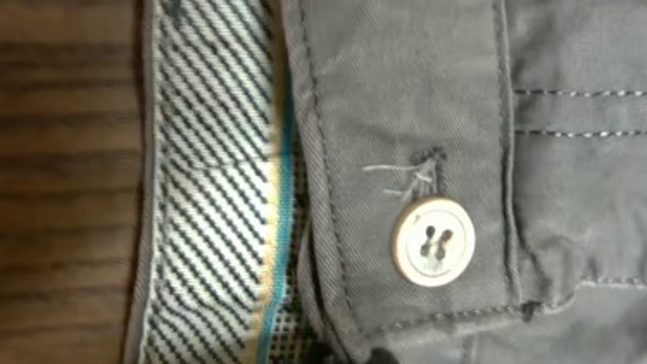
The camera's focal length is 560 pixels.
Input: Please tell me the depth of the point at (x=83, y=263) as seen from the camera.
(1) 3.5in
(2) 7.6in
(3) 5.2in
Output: (1) 3.5in
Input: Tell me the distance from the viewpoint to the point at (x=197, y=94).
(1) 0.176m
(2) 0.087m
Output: (2) 0.087m
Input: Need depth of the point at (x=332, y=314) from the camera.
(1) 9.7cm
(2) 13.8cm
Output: (1) 9.7cm
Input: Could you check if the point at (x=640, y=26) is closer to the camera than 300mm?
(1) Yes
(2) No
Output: (1) Yes
